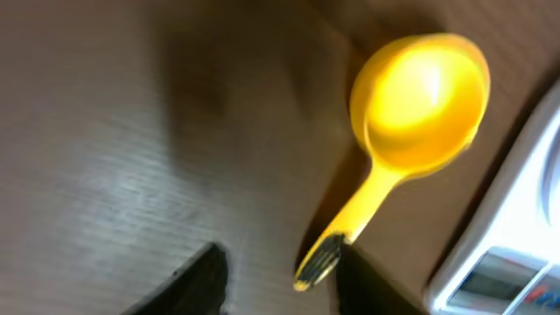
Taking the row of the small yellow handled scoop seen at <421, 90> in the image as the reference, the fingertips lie below it.
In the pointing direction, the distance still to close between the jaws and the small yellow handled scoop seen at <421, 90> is 8.2 cm.
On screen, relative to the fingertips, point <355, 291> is lower.
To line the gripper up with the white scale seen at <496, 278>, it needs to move 15.5 cm right.
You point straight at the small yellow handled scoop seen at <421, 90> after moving 7.6 cm right and 3.8 cm up.
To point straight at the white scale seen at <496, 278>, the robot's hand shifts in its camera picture down.
